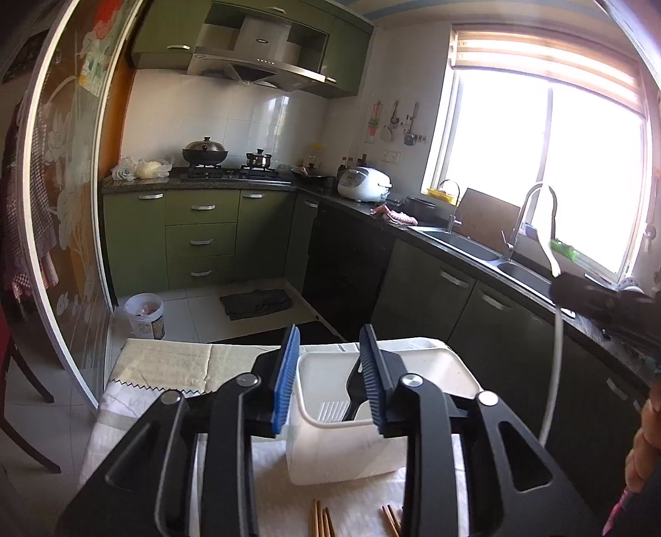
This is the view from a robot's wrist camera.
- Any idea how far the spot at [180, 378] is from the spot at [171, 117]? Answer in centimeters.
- Around 189.3 centimeters.
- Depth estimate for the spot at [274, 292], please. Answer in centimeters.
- Around 184.7 centimeters.
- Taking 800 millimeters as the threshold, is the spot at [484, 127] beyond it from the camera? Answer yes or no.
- Yes.
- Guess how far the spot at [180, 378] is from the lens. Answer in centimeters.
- Around 28.0 centimeters.
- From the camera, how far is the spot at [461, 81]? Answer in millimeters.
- Around 1201 millimeters.
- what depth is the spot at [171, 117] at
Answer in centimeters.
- Around 133.9 centimeters.
